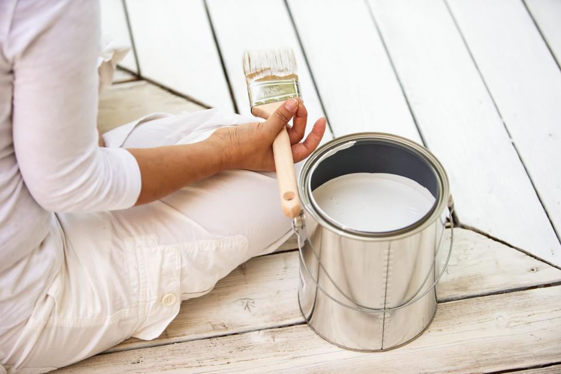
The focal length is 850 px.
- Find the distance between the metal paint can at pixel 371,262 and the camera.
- 89.8 centimetres.
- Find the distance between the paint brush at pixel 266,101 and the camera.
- 103.0 centimetres.
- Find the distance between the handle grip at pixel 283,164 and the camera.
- 94.6 centimetres.
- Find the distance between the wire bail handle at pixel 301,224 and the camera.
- 92.8 centimetres.
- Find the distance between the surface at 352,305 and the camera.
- 96.3 centimetres.
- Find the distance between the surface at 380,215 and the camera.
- 96.3 centimetres.
